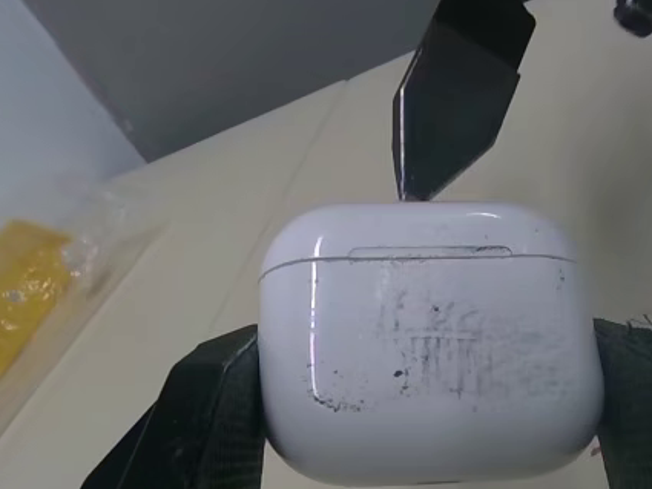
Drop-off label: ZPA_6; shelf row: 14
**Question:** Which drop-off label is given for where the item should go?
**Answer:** The drop-off label is ZPA_6.

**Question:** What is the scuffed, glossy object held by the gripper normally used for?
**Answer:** Storing and charging wireless earbuds

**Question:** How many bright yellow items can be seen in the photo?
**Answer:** There is one bright yellow item.

**Question:** how far is pixel <292, 391> from the white earbud case at <427, 359> in real life
Tell me briefly.
**Answer:** They're about 0.019m apart.

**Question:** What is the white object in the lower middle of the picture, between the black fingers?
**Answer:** It is a white earbud charging case.

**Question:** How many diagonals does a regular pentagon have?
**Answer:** A regular pentagon has five diagonals.

